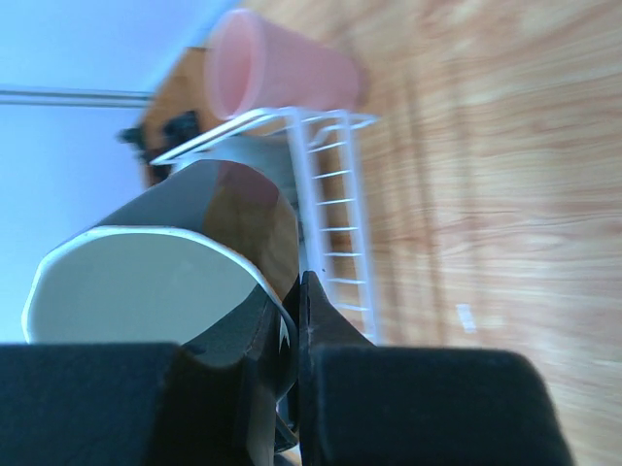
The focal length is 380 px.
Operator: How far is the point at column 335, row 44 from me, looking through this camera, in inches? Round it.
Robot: approx. 15 inches
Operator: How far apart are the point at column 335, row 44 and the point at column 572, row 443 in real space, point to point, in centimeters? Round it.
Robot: approx. 41 centimeters
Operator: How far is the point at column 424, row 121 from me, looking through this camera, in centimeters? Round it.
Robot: approx. 33 centimeters
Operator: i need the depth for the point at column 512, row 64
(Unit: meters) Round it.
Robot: approx. 0.27 meters
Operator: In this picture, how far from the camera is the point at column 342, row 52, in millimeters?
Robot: approx. 385 millimeters
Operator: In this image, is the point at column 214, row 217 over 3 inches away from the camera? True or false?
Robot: true
